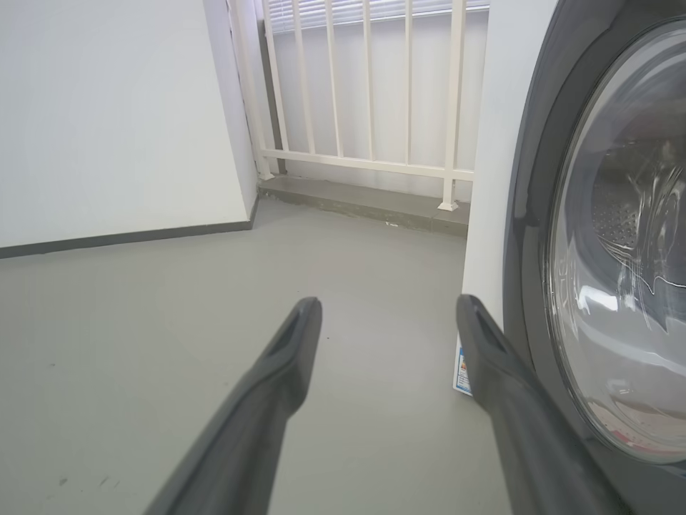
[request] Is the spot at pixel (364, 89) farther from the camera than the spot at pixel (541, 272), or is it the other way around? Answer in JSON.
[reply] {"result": "spot at pixel (364, 89)"}
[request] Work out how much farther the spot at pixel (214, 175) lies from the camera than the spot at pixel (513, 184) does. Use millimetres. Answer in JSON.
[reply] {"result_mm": 1123}
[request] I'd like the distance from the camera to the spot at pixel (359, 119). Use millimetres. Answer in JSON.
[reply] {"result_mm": 1466}
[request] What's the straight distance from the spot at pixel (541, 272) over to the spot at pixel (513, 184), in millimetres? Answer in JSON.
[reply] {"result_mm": 132}
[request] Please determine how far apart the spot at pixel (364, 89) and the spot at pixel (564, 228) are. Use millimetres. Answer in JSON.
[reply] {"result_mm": 1154}
